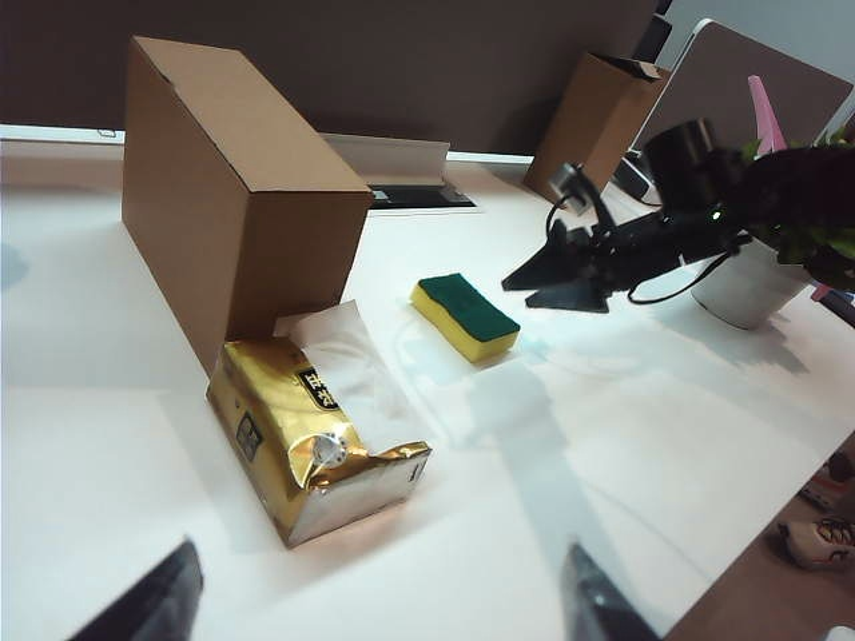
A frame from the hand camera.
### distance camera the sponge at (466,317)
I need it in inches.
about 24.4 in

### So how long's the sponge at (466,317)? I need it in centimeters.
about 11.5 cm

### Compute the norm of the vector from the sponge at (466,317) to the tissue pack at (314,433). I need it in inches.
about 10.7 in

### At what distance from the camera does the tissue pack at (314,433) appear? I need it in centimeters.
about 38.0 cm

